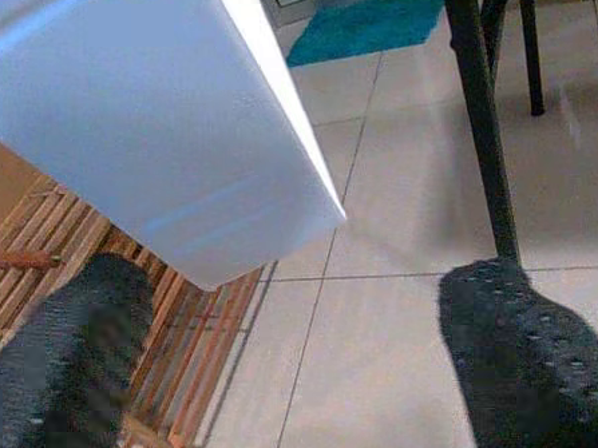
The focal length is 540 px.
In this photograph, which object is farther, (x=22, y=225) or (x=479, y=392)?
(x=22, y=225)

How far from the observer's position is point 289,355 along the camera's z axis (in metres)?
1.026

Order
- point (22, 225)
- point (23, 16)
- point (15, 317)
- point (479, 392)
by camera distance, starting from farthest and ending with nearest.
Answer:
point (22, 225)
point (15, 317)
point (23, 16)
point (479, 392)

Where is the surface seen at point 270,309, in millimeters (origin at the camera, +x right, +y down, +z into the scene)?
(-60, 175, 1116)

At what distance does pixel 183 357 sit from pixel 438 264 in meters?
0.540

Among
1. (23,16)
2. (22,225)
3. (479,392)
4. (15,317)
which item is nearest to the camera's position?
(479,392)

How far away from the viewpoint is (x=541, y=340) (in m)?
0.071

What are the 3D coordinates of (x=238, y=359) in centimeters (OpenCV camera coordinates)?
(-12.1, 26.7, 106.6)

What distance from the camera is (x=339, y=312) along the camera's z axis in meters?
1.047

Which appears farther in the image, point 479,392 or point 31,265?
point 31,265

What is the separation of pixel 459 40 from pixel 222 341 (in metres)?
0.757

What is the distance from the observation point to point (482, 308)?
83 millimetres

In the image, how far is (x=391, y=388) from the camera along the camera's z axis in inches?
35.62

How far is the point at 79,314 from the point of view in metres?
0.075

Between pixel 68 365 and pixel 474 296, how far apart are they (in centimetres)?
6.0

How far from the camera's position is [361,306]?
3.396 feet

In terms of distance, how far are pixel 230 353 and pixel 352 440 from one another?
0.320m

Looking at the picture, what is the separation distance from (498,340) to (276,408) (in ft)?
3.075

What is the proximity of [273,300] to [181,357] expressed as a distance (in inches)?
8.93

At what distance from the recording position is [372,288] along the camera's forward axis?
1.053 m

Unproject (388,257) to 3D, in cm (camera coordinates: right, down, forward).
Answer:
(17.5, 6.5, 108.7)

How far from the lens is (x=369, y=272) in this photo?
1.082 m

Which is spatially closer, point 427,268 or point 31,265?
point 31,265
